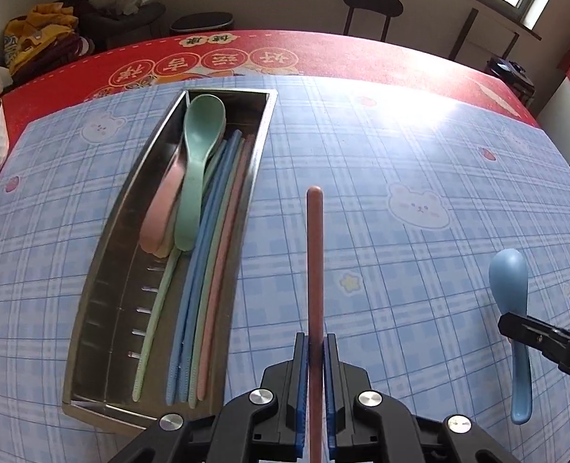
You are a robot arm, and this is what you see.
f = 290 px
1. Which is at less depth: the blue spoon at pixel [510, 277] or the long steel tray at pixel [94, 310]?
The long steel tray
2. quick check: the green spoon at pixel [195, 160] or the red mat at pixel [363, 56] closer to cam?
The green spoon
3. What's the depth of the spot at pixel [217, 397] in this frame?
12.1 centimetres
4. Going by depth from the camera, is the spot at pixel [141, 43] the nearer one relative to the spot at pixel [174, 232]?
No
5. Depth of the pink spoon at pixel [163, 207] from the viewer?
19.6 centimetres
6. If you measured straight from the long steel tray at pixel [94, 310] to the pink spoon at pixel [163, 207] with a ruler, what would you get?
8.6 centimetres
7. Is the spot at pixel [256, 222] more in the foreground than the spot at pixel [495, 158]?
Yes
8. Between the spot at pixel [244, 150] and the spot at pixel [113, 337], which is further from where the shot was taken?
The spot at pixel [244, 150]
